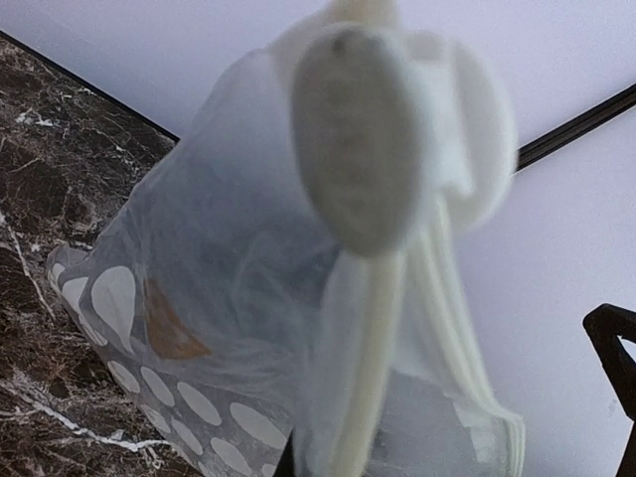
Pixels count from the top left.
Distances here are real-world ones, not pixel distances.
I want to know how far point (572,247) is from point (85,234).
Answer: In the real scene, point (572,247) and point (85,234) are separated by 731 mm, point to point.
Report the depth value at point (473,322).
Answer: Point (473,322) sits 576 mm from the camera.
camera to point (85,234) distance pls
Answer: From the lens, point (85,234) is about 270 mm away.
